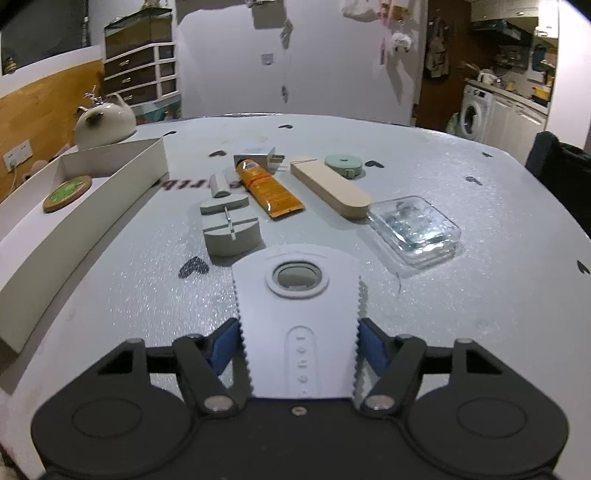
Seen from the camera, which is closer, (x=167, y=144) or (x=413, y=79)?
(x=167, y=144)

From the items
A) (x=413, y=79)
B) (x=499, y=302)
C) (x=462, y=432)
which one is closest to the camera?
(x=462, y=432)

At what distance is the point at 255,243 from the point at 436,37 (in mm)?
3399

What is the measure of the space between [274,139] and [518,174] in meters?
0.470

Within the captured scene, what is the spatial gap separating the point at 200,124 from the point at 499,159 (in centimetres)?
66.0

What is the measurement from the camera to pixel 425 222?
0.252 m

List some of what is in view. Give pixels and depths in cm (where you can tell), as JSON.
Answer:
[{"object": "tray", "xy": [92, 206], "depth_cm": 21.1}, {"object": "clear plastic case", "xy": [415, 228]}, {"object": "beige stick", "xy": [330, 185], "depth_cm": 27.6}, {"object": "coaster", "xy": [67, 192]}, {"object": "small metal box", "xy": [258, 157], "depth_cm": 32.4}, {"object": "green tape roll", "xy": [344, 163], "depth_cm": 32.5}]

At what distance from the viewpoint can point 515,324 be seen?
159 mm

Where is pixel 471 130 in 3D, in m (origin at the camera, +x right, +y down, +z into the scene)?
(1.739, -1.292, 2.214)

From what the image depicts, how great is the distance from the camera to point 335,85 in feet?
3.432

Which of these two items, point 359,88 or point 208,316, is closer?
point 208,316

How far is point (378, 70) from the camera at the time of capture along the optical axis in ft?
3.165

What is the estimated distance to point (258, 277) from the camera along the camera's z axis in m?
0.178

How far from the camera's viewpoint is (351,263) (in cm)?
18.8

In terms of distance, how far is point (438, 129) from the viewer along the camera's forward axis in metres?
2.732

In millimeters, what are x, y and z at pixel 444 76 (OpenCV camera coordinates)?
(1621, -2042, 2323)

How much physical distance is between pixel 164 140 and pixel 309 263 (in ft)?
1.530

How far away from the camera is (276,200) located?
0.266 m
